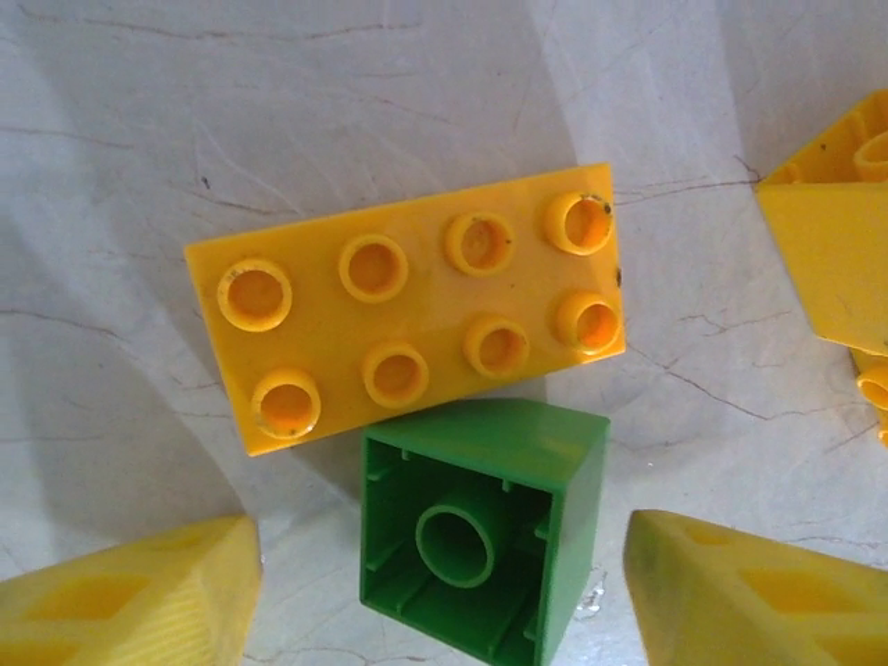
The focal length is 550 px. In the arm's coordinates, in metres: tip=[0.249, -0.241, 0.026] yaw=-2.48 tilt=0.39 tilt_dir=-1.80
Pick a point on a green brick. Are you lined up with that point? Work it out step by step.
Green brick: pixel (486, 534)
Going straight down, the gripper lands at: (440, 541)
Offset right in the picture ~ 0.002 m
Offset up in the picture ~ 0.010 m
Picture right, in the arm's axes = (cos(yaw), sin(yaw)) = (cos(-2.48), sin(-2.48)) = (-0.789, -0.614)
Picture up, in the arm's axes = (-sin(yaw), cos(yaw)) = (0.614, -0.789)
Move = offset right * picture right + offset up * picture up = 0.002 * (-0.789, -0.614) + 0.010 * (0.614, -0.789) = (0.005, -0.009) m
New position = tip + move = (0.249, -0.241) + (0.005, -0.009) = (0.254, -0.250) m
Length of the move = sqrt(0.005**2 + (-0.009)**2) = 0.010 m
Lined up (within 0.02 m)? 0.010 < 0.02, so yes
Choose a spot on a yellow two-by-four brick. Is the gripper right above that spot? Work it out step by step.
Yellow two-by-four brick: pixel (410, 312)
Going straight down, the gripper lands at: (440, 541)
Offset right in the picture ~ -0.006 m
Offset up in the picture ~ 0.041 m
Picture right, in the arm's axes = (cos(yaw), sin(yaw)) = (cos(-2.48), sin(-2.48)) = (-0.789, -0.614)
Picture up, in the arm's axes = (-sin(yaw), cos(yaw)) = (0.614, -0.789)
Move = offset right * picture right + offset up * picture up = -0.006 * (-0.789, -0.614) + 0.041 * (0.614, -0.789) = (0.030, -0.029) m
New position = tip + move = (0.249, -0.241) + (0.030, -0.029) = (0.279, -0.270) m
Length of the move = sqrt(0.030**2 + (-0.029)**2) = 0.042 m
Lined up (within 0.02 m)? 0.042 >= 0.02, so no
